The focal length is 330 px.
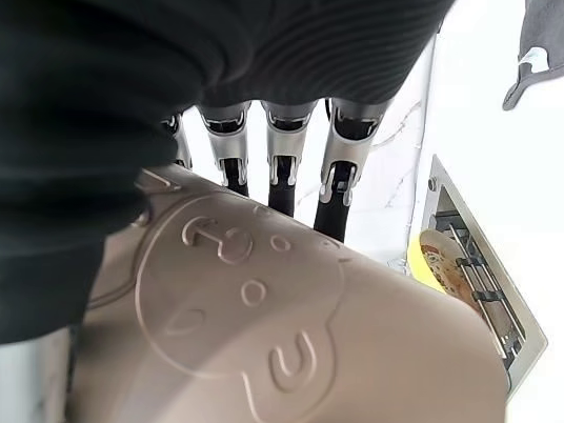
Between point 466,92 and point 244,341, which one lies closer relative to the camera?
point 244,341

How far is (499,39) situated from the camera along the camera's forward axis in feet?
1.520

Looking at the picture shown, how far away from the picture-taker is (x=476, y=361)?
85 millimetres

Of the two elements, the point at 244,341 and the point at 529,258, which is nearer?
the point at 244,341

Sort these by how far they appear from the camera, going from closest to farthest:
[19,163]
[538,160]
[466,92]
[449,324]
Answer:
[19,163] < [449,324] < [538,160] < [466,92]

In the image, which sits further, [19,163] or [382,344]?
[382,344]

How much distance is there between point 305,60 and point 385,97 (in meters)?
0.032

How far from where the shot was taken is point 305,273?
0.086m

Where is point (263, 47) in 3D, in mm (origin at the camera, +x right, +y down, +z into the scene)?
(-4, -32, 69)

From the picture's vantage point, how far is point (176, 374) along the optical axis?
0.219ft

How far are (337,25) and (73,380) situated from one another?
0.091m

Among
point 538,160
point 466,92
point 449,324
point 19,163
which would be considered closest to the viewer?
point 19,163

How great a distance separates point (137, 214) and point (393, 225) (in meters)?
0.889

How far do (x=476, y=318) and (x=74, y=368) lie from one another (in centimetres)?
10.6

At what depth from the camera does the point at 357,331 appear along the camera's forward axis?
0.080 metres

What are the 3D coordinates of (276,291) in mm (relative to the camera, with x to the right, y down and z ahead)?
(-2, 20, 81)

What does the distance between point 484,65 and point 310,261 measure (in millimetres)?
543

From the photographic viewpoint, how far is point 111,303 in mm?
74

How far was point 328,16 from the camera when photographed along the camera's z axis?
65mm

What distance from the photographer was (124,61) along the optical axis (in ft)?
0.155

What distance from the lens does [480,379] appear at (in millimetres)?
82

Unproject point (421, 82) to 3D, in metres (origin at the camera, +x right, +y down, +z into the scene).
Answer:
(0.263, -0.243, 0.687)
